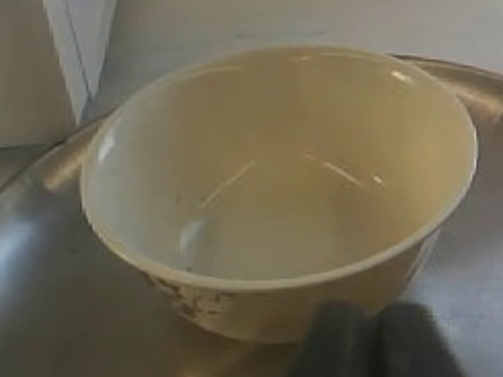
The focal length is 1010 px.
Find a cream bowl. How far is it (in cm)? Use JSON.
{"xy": [276, 183], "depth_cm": 40.3}
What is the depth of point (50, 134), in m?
0.437
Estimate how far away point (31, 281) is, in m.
0.373
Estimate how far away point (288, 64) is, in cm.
40.3
